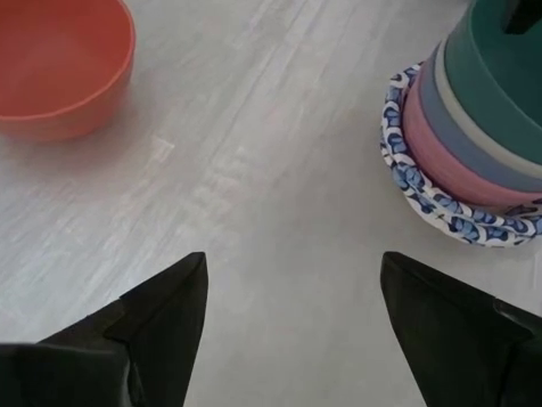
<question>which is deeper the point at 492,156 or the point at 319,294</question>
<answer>the point at 319,294</answer>
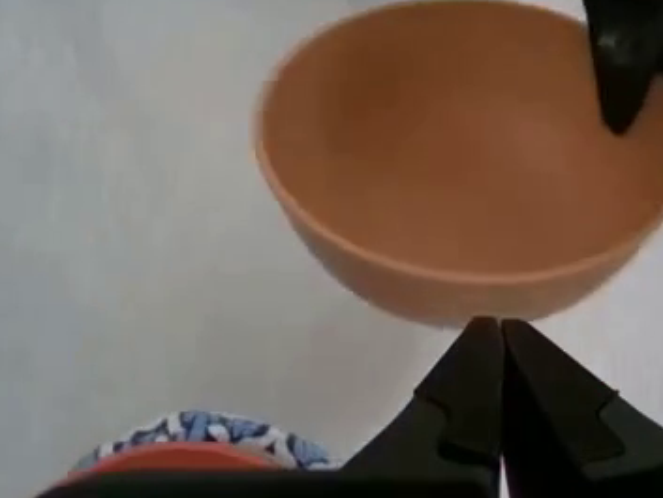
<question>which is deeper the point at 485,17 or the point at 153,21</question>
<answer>the point at 153,21</answer>
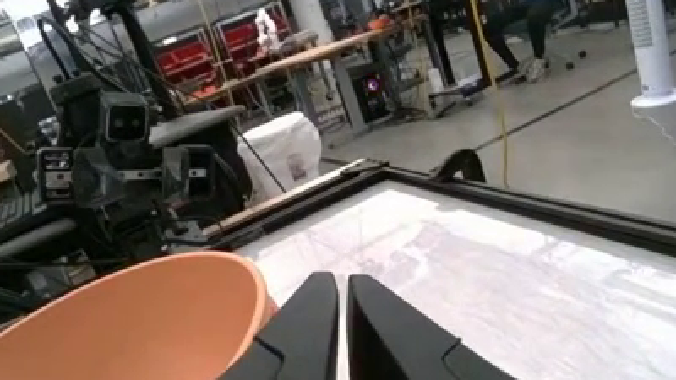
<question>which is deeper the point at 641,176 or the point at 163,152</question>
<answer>the point at 641,176</answer>
